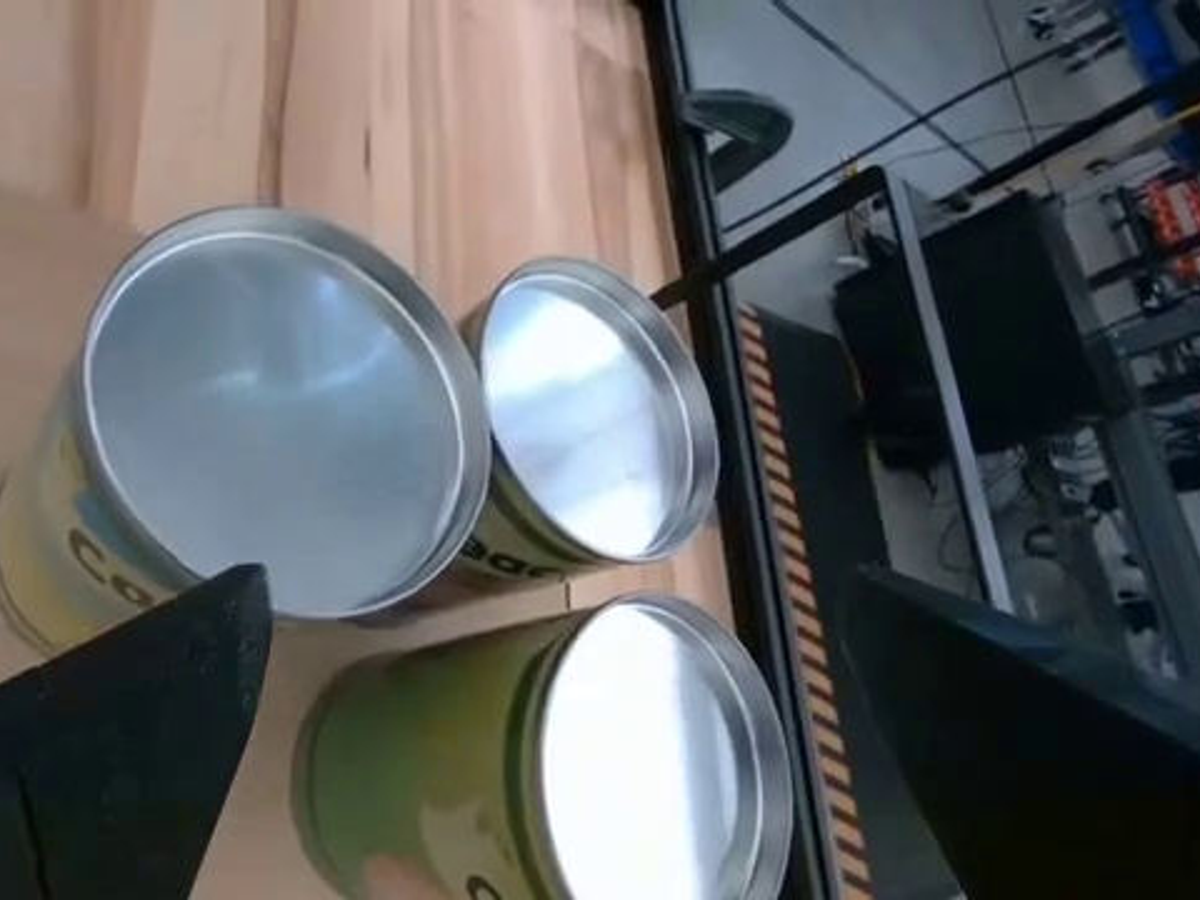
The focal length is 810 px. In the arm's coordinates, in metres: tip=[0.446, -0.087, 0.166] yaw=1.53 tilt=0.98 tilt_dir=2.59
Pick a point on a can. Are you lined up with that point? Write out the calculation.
Can: at (538, 761)
Going straight down, the gripper lands at: (439, 636)
Offset right in the image ~ 0.021 m
Offset up in the image ~ -0.018 m
Image right, in the arm's axes = (cos(yaw), sin(yaw)) = (cos(1.53), sin(1.53)) = (0.041, 0.999)
Image up, in the arm's axes = (-sin(yaw), cos(yaw)) = (-0.999, 0.041)
Move = offset right * image right + offset up * image up = 0.021 * (0.041, 0.999) + (-0.018) * (-0.999, 0.041) = (0.019, 0.020) m
Target = tip + move = (0.446, -0.087) + (0.019, 0.020) = (0.465, -0.067) m
Distance to move = sqrt(0.019**2 + 0.020**2) = 0.028 m
Lined up (within 0.02 m)? 0.028 >= 0.02, so no
